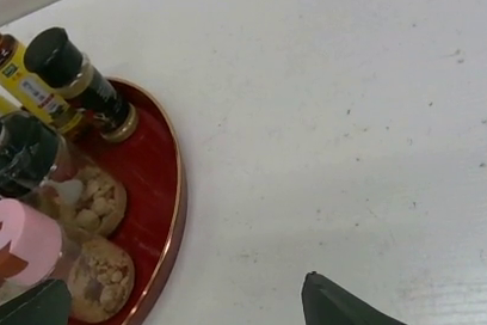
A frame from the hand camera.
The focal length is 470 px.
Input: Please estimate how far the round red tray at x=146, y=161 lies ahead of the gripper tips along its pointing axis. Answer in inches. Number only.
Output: 8.6
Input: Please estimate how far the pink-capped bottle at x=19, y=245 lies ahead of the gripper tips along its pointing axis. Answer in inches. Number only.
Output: 3.4
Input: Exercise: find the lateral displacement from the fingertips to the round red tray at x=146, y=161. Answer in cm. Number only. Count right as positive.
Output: -3.9
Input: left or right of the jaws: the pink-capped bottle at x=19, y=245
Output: left
